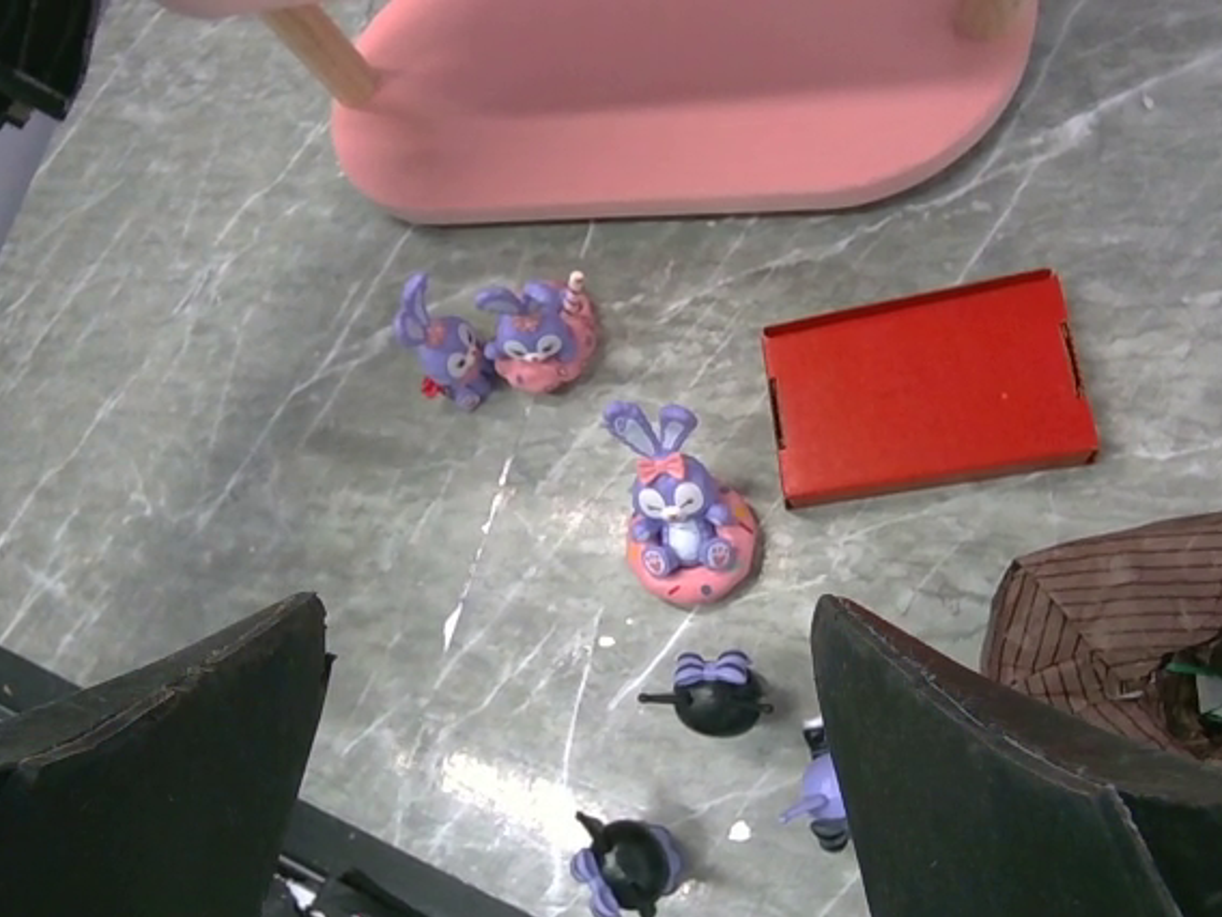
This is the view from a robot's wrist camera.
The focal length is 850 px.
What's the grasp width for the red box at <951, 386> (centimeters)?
approx. 8.5 cm
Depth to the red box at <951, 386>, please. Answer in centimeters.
approx. 36.3 cm
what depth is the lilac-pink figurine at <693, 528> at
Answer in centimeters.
approx. 38.6 cm
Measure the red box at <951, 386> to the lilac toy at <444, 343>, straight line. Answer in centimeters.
approx. 24.2 cm
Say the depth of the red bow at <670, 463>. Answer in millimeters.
approx. 367 mm
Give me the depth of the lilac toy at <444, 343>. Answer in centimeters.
approx. 43.0 cm
